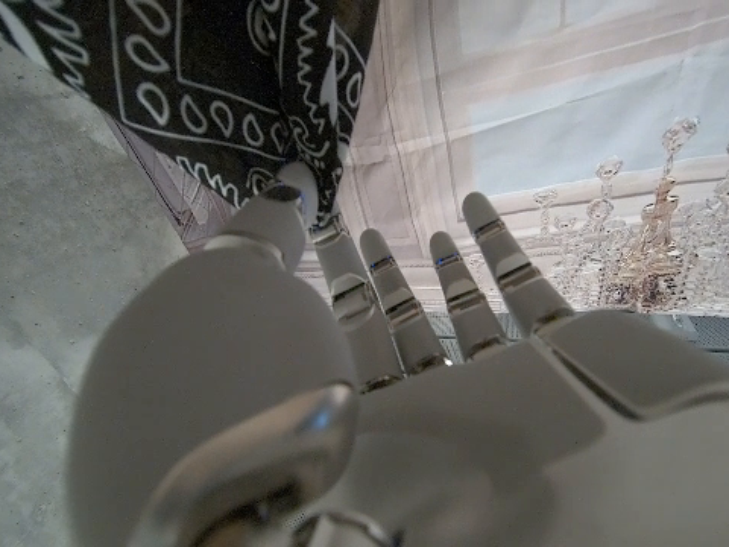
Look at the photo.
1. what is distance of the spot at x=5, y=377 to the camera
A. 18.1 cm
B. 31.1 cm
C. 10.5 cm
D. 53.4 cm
D. 53.4 cm
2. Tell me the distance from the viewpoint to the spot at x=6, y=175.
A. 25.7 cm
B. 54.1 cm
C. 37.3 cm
B. 54.1 cm
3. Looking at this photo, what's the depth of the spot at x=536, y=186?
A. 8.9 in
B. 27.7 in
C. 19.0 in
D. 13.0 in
D. 13.0 in
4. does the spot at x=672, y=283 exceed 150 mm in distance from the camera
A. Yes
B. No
A. Yes
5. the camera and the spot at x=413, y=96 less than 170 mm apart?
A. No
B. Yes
A. No
